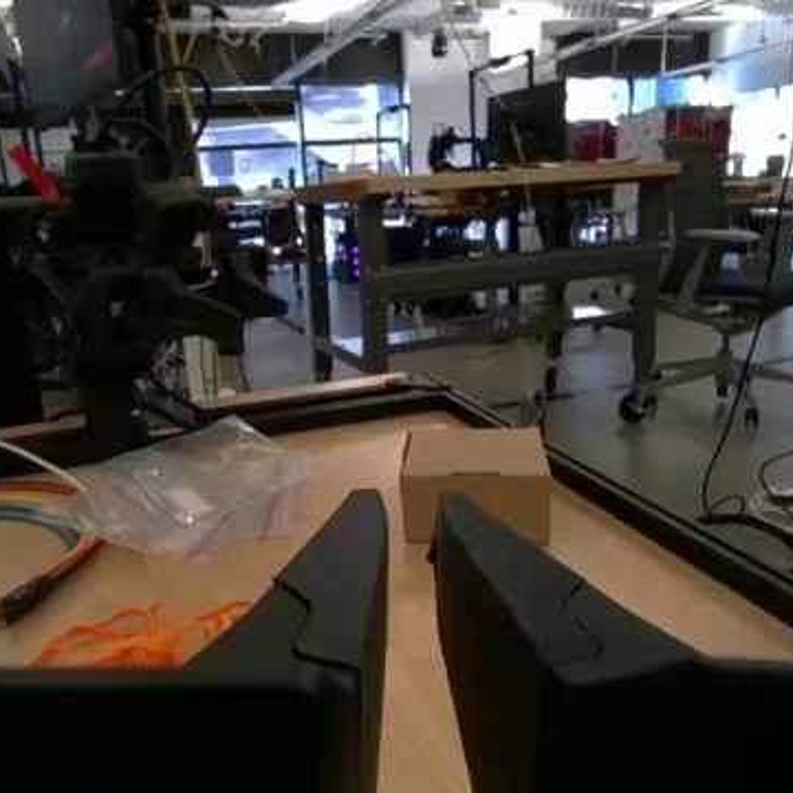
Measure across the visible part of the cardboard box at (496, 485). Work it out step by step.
Real size ≈ 10.2 cm
Endpoints: (402, 485), (549, 485)
Size in the image = 549 − 402 = 147 px
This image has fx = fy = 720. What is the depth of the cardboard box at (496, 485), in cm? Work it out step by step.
Depth = focal length × real size / size in the image = 720 × 10.2 / 147 = 50.0 cm
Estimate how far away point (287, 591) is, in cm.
7.2
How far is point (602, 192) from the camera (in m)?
3.049
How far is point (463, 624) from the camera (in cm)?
8.4
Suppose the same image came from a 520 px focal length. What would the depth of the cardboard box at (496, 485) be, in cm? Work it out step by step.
Depth = focal length × real size / size in the image = 520 × 10.2 / 147 = 36.1 cm
